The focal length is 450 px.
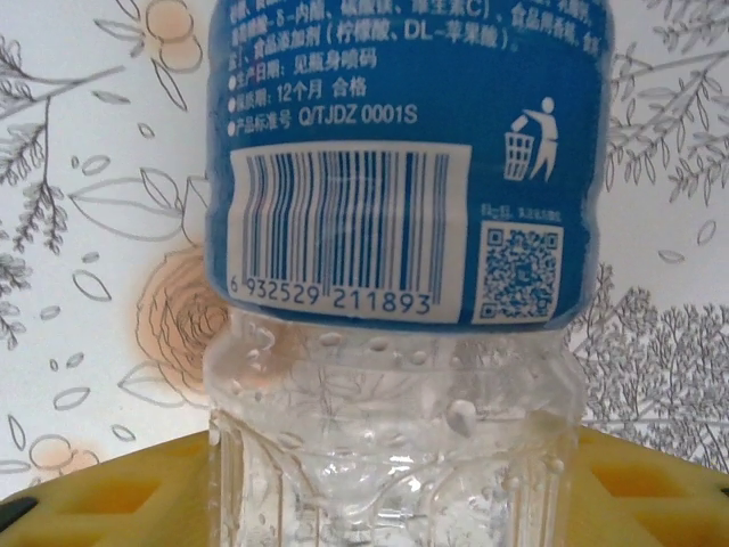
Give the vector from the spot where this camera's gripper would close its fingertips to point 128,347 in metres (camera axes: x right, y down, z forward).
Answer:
(-0.060, -0.018, 0.014)

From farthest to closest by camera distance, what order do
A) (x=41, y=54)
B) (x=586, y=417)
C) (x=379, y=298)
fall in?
(x=586, y=417) > (x=41, y=54) > (x=379, y=298)

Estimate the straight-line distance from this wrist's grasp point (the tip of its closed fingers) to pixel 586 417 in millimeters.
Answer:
66

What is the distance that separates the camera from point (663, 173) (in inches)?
4.69

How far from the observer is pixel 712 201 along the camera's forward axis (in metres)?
0.121

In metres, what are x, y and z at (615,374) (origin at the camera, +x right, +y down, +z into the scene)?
(0.069, 0.028, 0.122)

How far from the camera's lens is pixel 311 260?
61 mm

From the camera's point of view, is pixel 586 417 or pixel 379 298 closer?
pixel 379 298

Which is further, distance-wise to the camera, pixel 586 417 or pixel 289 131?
pixel 586 417

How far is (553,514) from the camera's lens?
7.0 centimetres

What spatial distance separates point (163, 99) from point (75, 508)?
3.37 inches

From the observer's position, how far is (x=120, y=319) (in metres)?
0.107

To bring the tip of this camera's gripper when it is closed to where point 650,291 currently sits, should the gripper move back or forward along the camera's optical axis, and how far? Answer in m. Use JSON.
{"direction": "forward", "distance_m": 0.028}

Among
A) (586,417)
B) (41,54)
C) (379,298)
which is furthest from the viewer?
(586,417)

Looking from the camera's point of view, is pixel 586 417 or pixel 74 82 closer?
pixel 74 82

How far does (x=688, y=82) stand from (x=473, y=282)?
0.106 meters

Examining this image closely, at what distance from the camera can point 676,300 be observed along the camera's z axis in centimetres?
12.2

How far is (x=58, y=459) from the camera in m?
0.108

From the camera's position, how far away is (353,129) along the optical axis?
0.195ft

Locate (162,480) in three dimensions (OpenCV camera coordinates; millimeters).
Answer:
(-32, 32, 68)

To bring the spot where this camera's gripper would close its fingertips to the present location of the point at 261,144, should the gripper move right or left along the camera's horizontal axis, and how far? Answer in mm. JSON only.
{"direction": "left", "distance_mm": 17}

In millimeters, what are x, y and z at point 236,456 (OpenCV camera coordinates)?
(-22, 31, 76)

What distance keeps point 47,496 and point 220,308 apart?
53mm

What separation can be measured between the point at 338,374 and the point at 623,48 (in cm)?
11.4

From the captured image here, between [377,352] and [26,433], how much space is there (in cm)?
9.7

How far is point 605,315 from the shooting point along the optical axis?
120mm

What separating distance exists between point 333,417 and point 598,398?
0.292 ft
